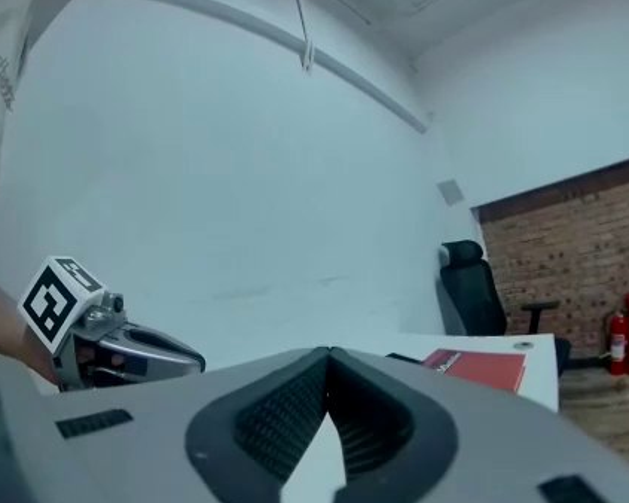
### Where along the depth axis is the book located at (476, 368), counting from the camera in cm? Round it. Tell me briefly.
41 cm, roughly.

### Range to the spot at pixel (524, 244) in cm? Round it. Tell me briefly.
That's 133 cm.

### Report the depth value at the spot at pixel (379, 51). Use cm. Round it. Tell me briefly.
Estimated at 142 cm.

### In the actual world, the book located at (476, 368) is how far from the spot at pixel (177, 136) in cm? Round it. Tell me briefly.
Looks like 95 cm.

### Which is further into the scene, the spot at pixel (195, 259) or the spot at pixel (253, 95)? Tell me briefly.
The spot at pixel (253, 95), it's more distant.

### Work out how far the spot at pixel (379, 51) is from the spot at pixel (195, 259). Use cm. Round it. Tell me briefly.
It comes to 207 cm.

